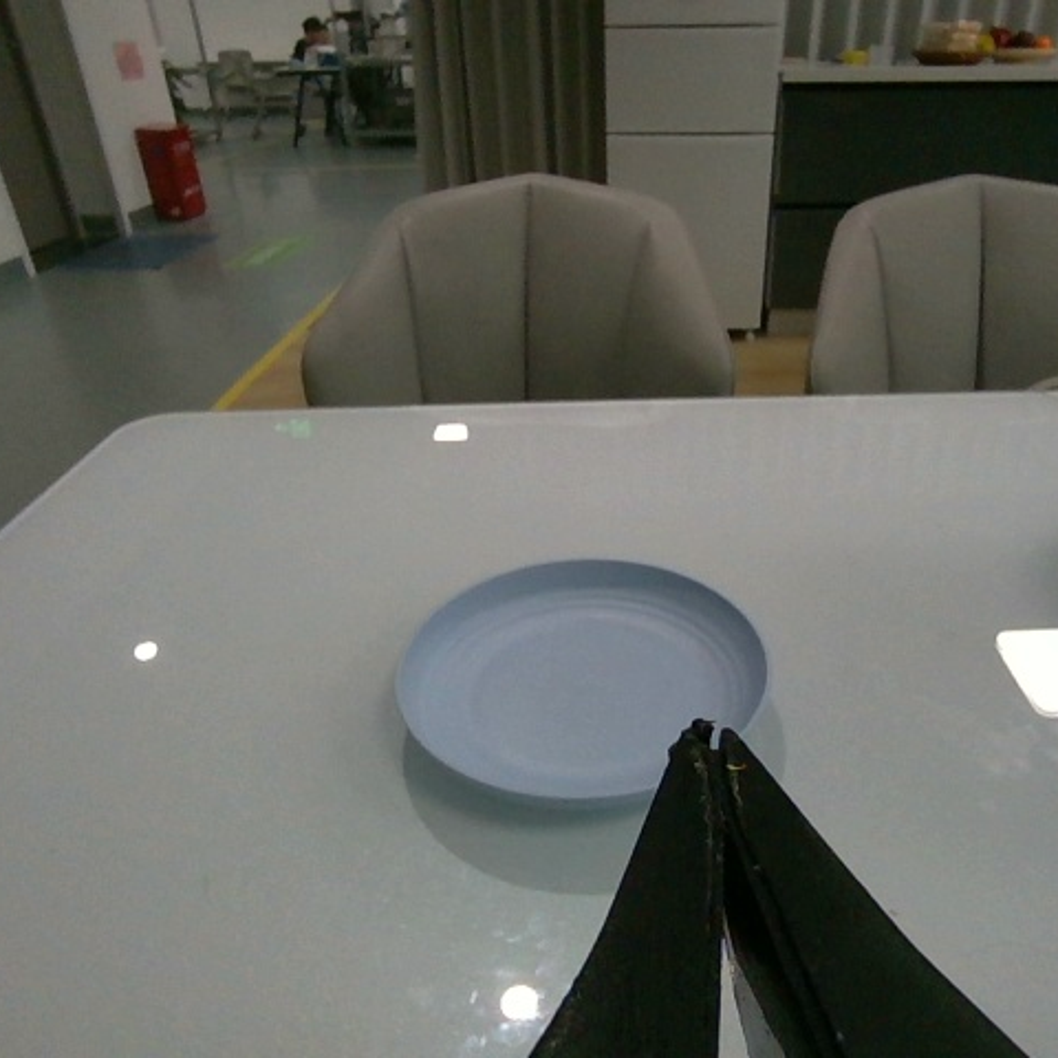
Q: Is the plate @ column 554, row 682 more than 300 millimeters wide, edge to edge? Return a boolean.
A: False
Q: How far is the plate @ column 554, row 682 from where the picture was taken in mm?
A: From the lens, the plate @ column 554, row 682 is about 492 millimeters away.
